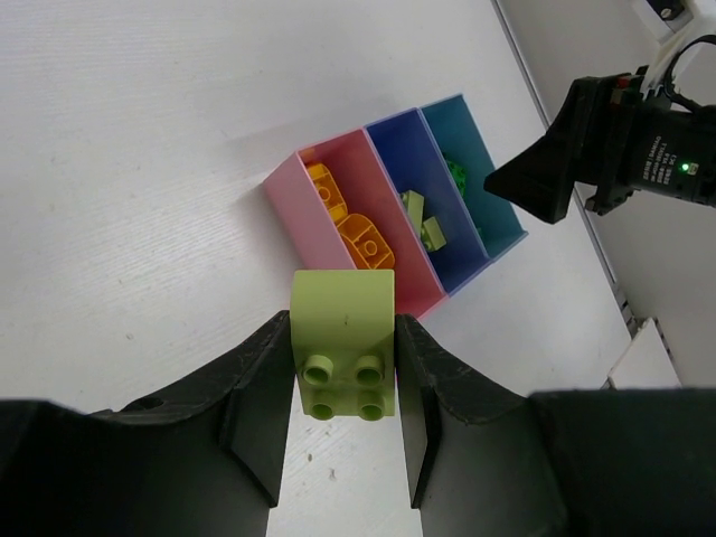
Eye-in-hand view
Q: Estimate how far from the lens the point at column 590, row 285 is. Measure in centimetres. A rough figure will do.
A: 67 centimetres
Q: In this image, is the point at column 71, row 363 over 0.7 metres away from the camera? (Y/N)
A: N
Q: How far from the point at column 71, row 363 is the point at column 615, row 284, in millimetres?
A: 790 millimetres
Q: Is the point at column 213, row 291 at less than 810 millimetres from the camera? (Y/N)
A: Y
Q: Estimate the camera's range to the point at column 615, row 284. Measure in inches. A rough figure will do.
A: 30 inches
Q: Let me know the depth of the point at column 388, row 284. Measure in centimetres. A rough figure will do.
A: 14 centimetres
